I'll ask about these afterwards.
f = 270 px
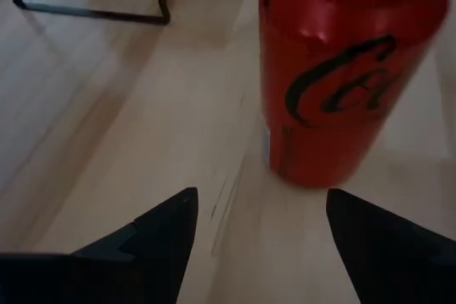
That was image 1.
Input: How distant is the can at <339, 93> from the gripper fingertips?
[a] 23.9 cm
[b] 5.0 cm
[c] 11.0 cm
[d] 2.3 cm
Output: [b] 5.0 cm
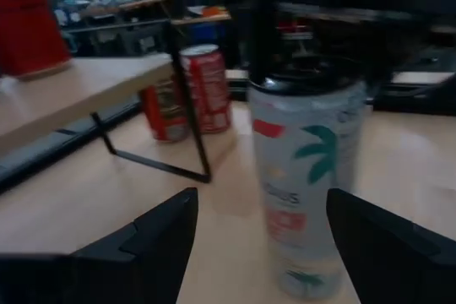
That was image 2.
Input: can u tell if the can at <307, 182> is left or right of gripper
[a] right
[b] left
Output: [a] right
